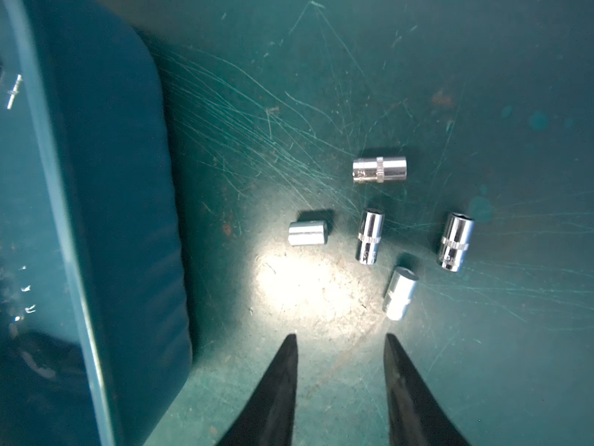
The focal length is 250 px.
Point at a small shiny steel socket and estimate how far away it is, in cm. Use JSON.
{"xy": [459, 225], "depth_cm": 12.2}
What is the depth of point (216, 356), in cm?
16.9
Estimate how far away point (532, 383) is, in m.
0.142
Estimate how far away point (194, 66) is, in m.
0.135
